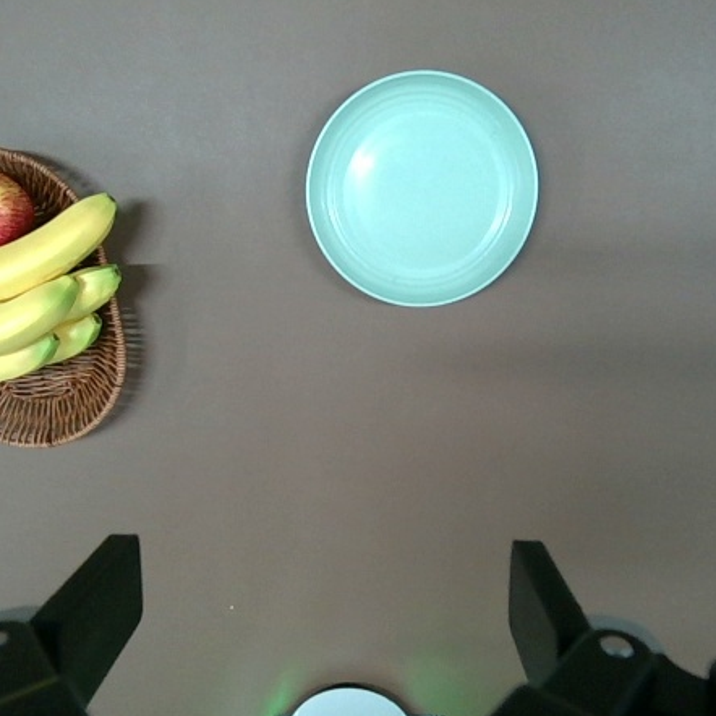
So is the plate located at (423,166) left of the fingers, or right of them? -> right
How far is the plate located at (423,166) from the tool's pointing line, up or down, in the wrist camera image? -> up 180mm
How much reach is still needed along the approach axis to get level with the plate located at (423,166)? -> 406mm
